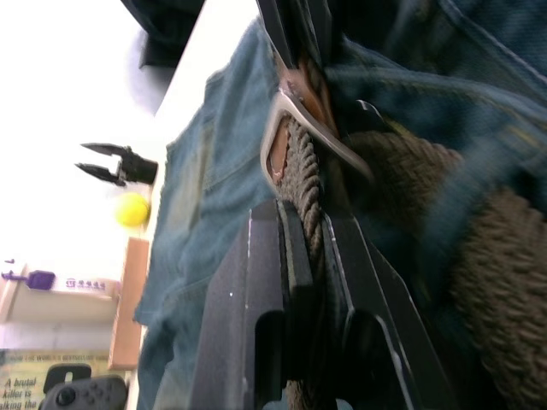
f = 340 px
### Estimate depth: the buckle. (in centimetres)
10.8 centimeters.

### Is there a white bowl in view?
No.

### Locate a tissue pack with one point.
I don't see any tissue pack in this image.

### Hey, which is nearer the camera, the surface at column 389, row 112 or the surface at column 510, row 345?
The surface at column 510, row 345.

